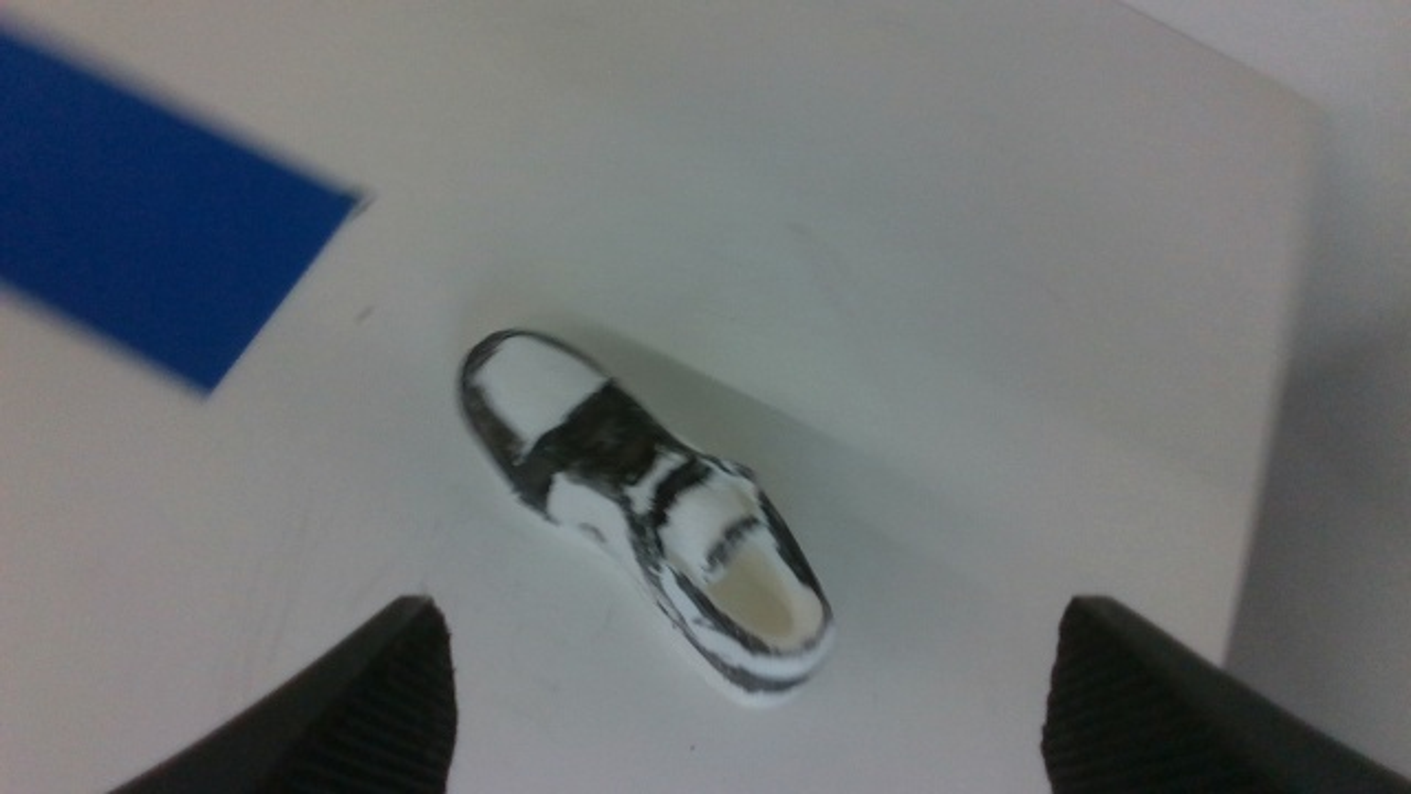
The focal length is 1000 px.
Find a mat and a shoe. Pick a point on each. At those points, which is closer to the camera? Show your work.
Mat: at (133, 210), depth ≈ 37.6 cm
Shoe: at (642, 508), depth ≈ 31.8 cm
Comparison: 31.8 < 37.6
Closer: shoe
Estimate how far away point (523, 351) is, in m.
0.344
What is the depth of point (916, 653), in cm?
37.1
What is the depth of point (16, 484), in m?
0.333
